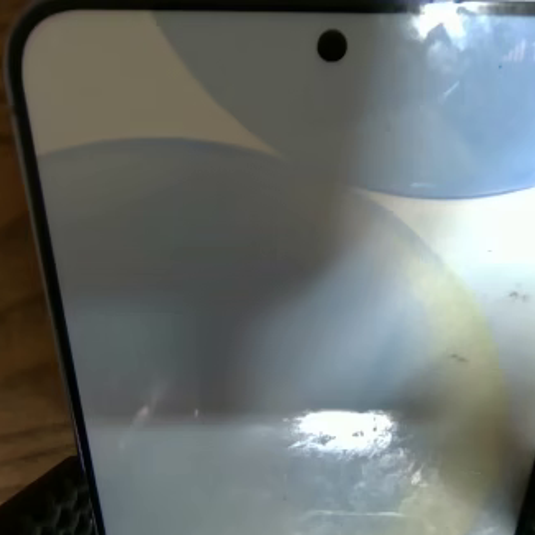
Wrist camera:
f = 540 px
> L/R offset to the phone seen at (326, 172) from the tips (cm)?
right: 0.6
